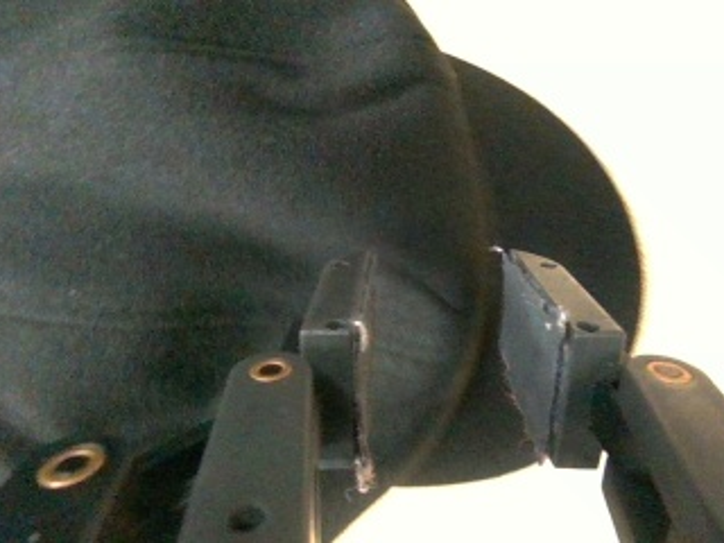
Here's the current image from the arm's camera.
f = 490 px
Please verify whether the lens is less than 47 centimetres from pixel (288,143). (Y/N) Y
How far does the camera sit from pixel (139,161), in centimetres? 19.3 centimetres
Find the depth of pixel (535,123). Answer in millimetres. 217 millimetres
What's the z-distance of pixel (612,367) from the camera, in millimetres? 75 millimetres
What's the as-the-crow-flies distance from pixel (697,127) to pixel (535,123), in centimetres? 9.2 centimetres
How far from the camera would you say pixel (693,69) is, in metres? 0.234 metres
